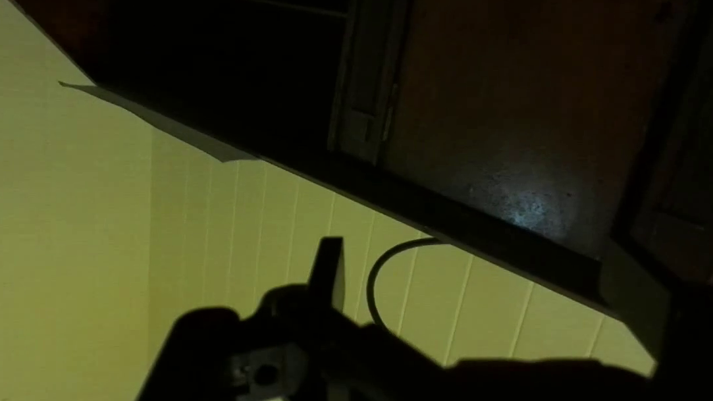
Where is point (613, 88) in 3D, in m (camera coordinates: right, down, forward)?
(0.118, -0.051, 0.213)

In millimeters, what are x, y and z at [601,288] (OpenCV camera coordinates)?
(82, 30, 158)

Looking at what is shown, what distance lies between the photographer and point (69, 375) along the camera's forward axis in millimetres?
1168

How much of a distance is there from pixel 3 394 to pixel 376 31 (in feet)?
3.92

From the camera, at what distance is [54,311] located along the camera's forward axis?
1081 mm

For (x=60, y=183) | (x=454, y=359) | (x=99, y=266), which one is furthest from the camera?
(x=99, y=266)

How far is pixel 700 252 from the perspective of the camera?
0.669ft

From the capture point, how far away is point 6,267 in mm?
979

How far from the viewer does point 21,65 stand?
0.86 metres

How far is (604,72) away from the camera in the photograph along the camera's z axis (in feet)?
0.70

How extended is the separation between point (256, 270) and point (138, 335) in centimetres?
52.5

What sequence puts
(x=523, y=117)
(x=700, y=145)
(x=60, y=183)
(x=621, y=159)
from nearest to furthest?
(x=700, y=145)
(x=621, y=159)
(x=523, y=117)
(x=60, y=183)

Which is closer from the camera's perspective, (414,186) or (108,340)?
(414,186)

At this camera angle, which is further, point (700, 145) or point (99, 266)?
point (99, 266)

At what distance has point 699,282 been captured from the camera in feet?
0.68

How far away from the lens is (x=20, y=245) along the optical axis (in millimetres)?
980

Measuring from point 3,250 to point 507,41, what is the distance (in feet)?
3.44

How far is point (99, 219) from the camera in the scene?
3.500 ft

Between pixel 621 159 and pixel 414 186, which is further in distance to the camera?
pixel 414 186

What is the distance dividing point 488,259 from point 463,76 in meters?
0.10

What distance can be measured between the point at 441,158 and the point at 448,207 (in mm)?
30

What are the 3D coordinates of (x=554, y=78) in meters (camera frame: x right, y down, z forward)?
(0.097, -0.060, 0.231)

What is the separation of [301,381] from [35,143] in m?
1.00
